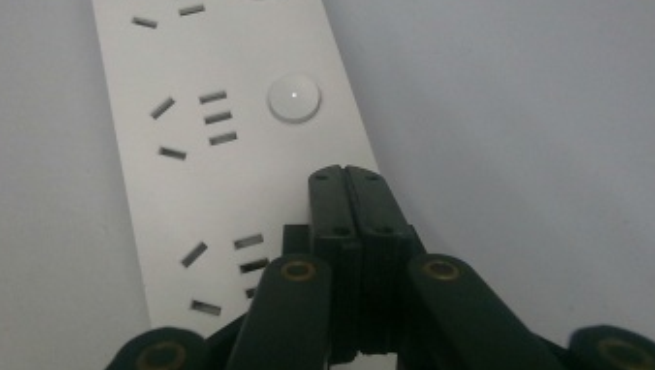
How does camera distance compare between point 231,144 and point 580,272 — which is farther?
point 580,272

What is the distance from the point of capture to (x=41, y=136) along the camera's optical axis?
0.14m

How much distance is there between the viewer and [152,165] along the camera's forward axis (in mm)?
109

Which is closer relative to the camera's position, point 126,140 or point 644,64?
point 126,140

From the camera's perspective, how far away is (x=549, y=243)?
145mm

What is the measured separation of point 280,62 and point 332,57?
0.049ft

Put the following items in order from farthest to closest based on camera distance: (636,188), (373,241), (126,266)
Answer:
(636,188) > (126,266) > (373,241)

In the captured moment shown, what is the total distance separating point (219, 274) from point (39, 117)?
9.5 cm

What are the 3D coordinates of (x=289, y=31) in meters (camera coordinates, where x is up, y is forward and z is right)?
(0.044, 0.121, -0.011)

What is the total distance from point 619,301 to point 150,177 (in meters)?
0.15

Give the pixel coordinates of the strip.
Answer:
(206,138)

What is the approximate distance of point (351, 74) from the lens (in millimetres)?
153

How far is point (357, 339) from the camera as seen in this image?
7.6 centimetres

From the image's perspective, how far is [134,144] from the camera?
110 mm

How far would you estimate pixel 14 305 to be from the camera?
125 mm

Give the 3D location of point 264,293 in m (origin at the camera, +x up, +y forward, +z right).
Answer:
(-0.017, 0.065, -0.010)

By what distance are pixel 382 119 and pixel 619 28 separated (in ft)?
0.33

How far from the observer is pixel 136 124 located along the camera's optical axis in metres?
0.11
